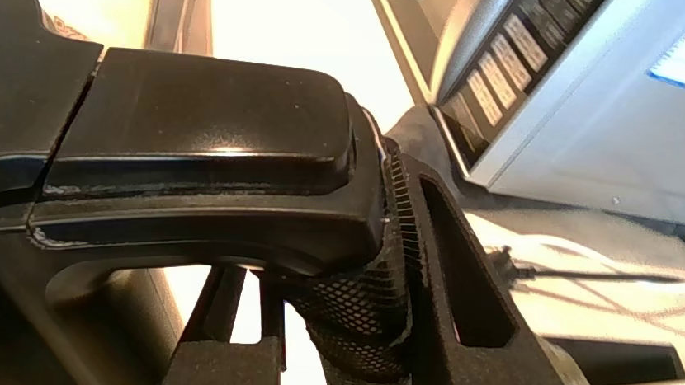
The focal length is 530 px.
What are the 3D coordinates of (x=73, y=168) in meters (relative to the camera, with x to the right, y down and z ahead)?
(-0.038, -0.003, 0.071)

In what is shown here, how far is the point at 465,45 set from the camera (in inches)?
20.29

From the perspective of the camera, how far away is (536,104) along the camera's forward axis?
44.3 cm

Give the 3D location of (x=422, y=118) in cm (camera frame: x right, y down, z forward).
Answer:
(8.2, -7.7, 56.1)

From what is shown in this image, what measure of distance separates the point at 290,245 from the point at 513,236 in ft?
1.552

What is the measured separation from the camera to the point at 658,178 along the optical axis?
560 mm

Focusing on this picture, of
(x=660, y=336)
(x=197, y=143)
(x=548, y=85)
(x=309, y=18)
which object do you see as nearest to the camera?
(x=197, y=143)

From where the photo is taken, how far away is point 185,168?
3.04 inches

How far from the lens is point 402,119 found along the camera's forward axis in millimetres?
553

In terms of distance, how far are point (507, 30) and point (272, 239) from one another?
449mm

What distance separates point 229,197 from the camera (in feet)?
0.263

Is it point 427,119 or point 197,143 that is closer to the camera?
point 197,143

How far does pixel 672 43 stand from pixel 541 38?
95 mm

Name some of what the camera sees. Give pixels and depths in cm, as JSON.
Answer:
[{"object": "silver oven", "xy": [635, 63], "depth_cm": 43.3}]

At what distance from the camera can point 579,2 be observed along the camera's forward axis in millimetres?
406

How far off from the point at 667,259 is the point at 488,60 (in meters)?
0.318

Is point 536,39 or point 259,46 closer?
point 536,39

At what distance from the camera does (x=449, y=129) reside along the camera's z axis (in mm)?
542
